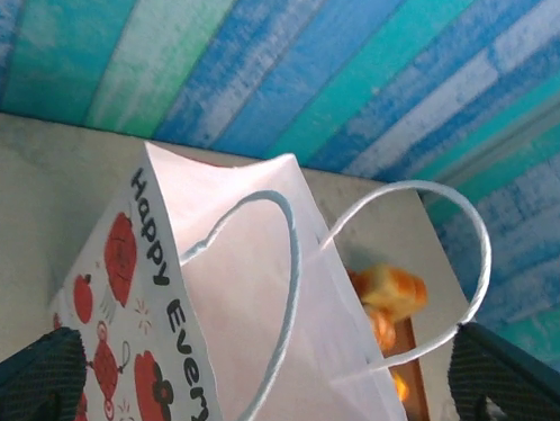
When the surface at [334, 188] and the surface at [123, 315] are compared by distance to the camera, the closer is the surface at [123, 315].
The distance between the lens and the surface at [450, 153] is 90.5 cm.
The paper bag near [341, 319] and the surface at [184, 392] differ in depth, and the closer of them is the surface at [184, 392].
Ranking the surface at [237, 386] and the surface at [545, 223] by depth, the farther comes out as the surface at [545, 223].
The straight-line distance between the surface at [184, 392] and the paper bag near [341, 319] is 10.1 cm.
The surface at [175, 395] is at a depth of 21.4 cm.
